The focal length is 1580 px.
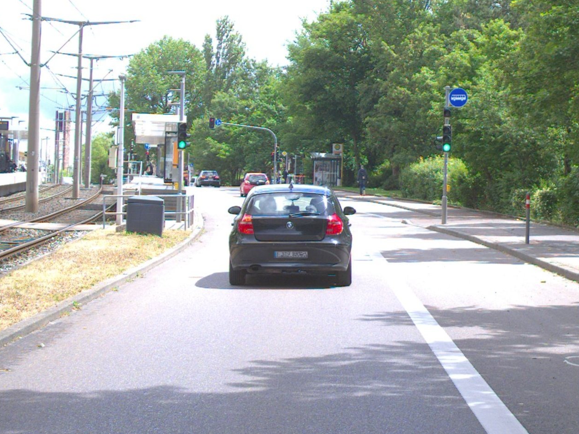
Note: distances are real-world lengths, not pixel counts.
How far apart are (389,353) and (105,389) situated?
10.6 ft

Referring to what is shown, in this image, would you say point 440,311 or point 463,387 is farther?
point 440,311

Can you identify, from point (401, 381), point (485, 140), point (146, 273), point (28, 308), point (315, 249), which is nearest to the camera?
point (401, 381)

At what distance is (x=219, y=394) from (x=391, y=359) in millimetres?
2631

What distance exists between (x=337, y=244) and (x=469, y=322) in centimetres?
405

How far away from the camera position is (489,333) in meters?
15.7

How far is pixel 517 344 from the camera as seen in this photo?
14725mm

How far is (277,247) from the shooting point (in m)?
20.8

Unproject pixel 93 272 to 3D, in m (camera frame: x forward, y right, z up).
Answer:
(22.11, -2.73, -0.77)

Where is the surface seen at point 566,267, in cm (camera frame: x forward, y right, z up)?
(2562, 449, -81)

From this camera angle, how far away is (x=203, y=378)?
12.2 metres

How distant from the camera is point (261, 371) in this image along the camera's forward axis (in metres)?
12.4

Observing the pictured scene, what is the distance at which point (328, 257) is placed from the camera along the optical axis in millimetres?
20879

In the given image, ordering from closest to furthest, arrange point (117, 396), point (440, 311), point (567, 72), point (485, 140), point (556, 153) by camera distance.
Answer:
point (117, 396), point (440, 311), point (567, 72), point (556, 153), point (485, 140)

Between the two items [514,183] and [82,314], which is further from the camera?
[514,183]

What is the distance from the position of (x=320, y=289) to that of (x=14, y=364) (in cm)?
937

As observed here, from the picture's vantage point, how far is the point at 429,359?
13.5 meters

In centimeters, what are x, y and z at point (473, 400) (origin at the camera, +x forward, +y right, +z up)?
(1094, 128, -126)

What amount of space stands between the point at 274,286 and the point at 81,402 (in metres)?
11.3

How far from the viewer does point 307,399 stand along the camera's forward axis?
431 inches

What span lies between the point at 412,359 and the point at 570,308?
19.9 feet

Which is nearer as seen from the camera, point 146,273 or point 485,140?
point 146,273

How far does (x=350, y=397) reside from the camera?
11.1 m
